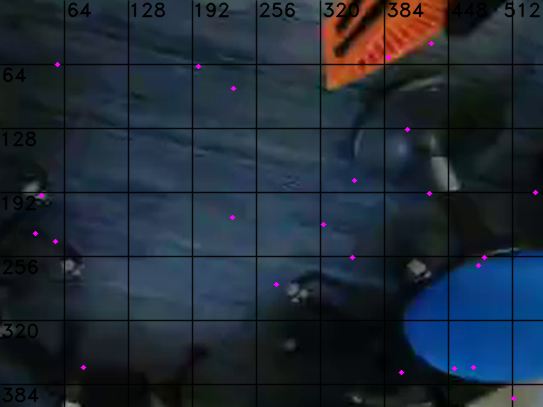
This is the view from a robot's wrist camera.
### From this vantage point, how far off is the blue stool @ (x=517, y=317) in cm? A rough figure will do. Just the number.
88

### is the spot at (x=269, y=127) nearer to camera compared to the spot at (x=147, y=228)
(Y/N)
Y

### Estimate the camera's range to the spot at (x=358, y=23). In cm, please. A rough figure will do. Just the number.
18

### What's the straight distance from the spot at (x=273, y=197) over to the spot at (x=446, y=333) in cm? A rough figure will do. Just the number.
64

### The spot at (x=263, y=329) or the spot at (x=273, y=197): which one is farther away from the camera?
spot at (x=263, y=329)

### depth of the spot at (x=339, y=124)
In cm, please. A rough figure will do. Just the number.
126

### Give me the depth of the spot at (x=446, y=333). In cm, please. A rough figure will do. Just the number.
90

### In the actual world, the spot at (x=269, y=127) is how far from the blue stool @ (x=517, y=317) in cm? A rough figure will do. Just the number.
64

